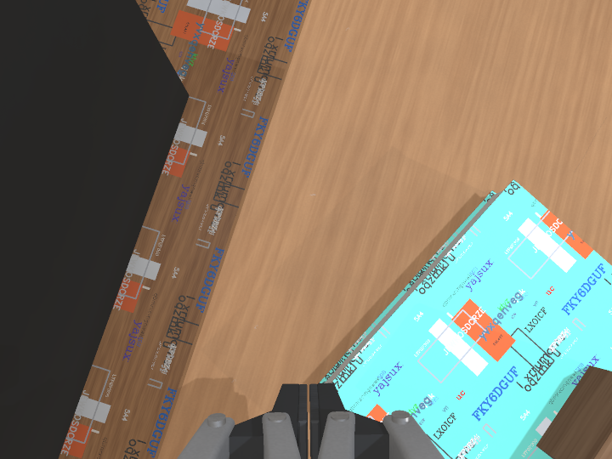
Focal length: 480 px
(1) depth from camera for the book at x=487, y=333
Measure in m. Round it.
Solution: ~0.21 m.
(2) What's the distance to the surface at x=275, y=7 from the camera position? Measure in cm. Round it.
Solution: ~114 cm.
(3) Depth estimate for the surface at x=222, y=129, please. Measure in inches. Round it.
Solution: ~43 in.
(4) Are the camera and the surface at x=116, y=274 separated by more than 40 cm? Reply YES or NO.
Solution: YES.
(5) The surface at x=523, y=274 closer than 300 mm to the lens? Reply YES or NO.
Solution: YES.
